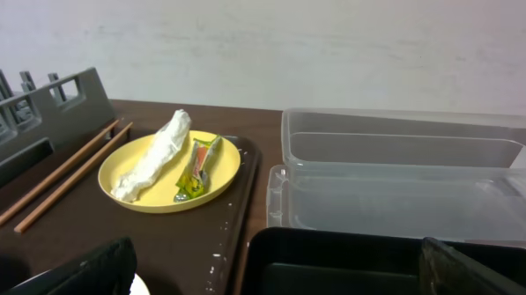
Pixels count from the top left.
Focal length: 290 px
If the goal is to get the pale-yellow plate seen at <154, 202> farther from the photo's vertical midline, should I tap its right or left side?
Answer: right
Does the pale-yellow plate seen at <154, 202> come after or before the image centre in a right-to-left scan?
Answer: after
